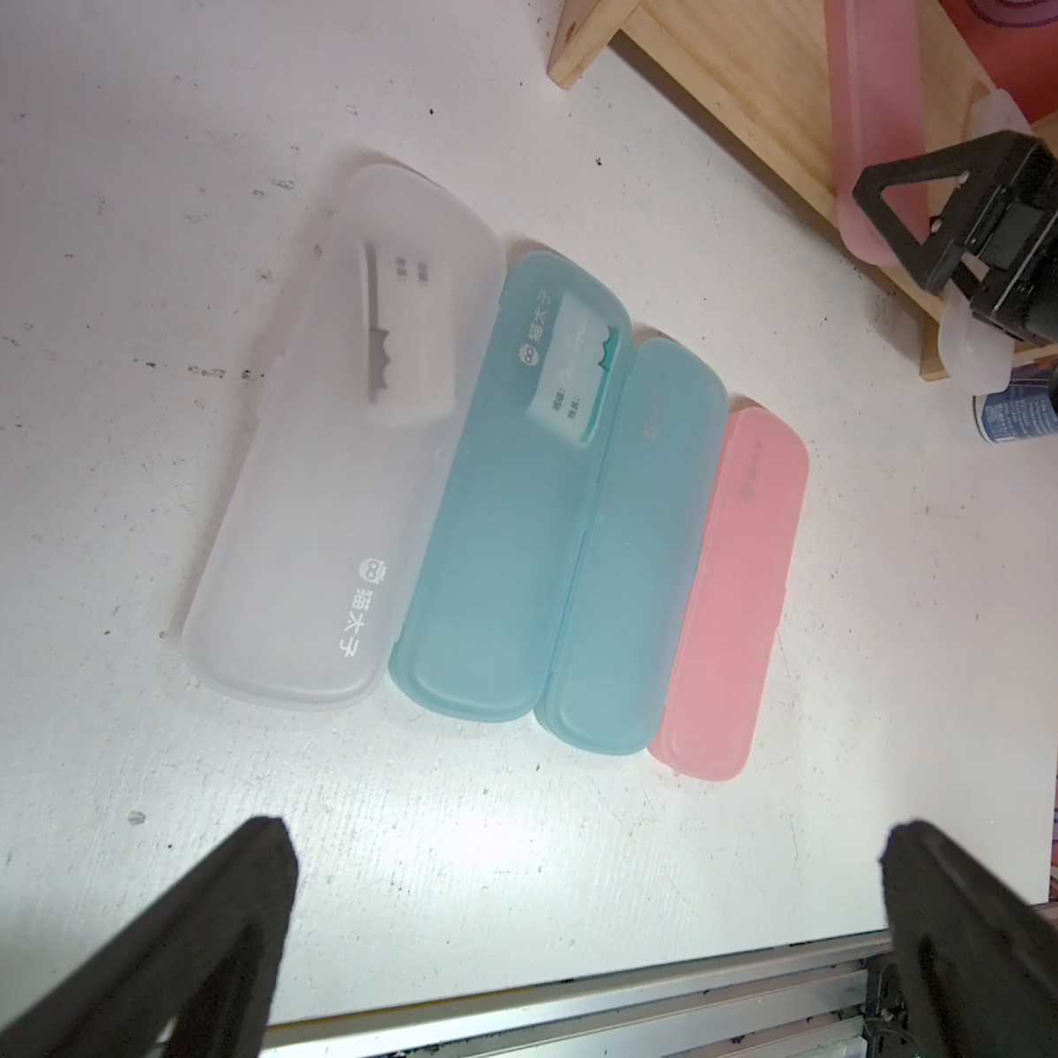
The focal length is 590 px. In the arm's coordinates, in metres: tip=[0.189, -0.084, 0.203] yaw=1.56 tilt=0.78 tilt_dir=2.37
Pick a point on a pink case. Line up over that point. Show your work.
Pink case: pixel (733, 614)
Going straight down, the gripper lands at: (360, 679)
Error right in the picture ≈ 0.223 m
Error up in the picture ≈ 0.013 m
Picture right, in the arm's axes = (cos(yaw), sin(yaw)) = (cos(1.56), sin(1.56)) = (0.011, 1.000)
Picture up, in the arm's axes = (-sin(yaw), cos(yaw)) = (-1.000, 0.011)
Move = error right × picture right + error up × picture up = 0.223 × (0.011, 1.000) + 0.013 × (-1.000, 0.011) = (-0.011, 0.223) m
Target = tip + move = (0.189, -0.084) + (-0.011, 0.223) = (0.178, 0.139) m
Distance to move = √((-0.011)² + 0.223²) = 0.223 m
Lined up before moving (within 0.02 m)? 0.223 ≥ 0.02, so no
